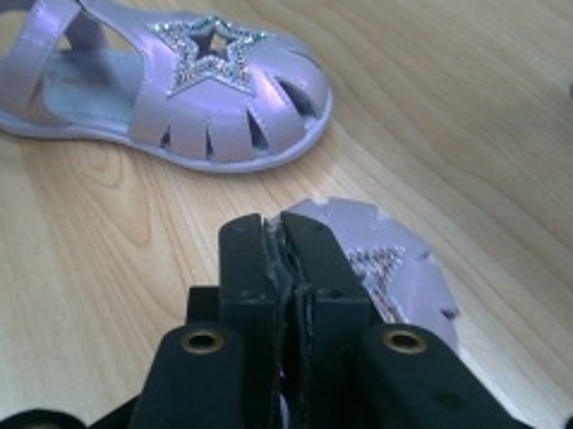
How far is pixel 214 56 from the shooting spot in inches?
7.88

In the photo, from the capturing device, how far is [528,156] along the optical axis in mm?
216

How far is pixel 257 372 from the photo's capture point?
3.03 inches

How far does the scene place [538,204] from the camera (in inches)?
8.05

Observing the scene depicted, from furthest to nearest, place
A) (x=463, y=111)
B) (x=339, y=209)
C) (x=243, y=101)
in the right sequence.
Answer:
(x=463, y=111)
(x=243, y=101)
(x=339, y=209)

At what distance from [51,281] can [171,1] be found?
18.1 centimetres

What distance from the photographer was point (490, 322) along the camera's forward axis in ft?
0.599

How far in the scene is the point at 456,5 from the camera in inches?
10.51

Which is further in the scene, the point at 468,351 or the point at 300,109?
the point at 300,109

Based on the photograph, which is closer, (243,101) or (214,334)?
(214,334)

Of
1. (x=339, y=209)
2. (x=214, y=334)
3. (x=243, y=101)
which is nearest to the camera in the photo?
(x=214, y=334)

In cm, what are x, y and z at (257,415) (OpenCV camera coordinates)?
(-0.4, 3.0, 7.7)

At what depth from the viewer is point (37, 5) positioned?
0.188 metres

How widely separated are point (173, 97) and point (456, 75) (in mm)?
128

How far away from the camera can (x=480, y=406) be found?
0.059 metres

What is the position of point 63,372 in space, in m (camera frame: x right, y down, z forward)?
(-0.084, 0.060, 0.187)

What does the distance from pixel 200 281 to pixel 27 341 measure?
0.073 metres

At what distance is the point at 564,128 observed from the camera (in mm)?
221

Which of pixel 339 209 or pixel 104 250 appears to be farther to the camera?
pixel 104 250

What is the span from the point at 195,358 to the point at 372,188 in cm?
16.0

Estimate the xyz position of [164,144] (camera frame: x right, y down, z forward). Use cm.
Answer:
(-5.3, -3.0, 22.3)

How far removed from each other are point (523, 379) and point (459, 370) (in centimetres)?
12.3

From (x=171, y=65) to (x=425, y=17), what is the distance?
0.446 ft
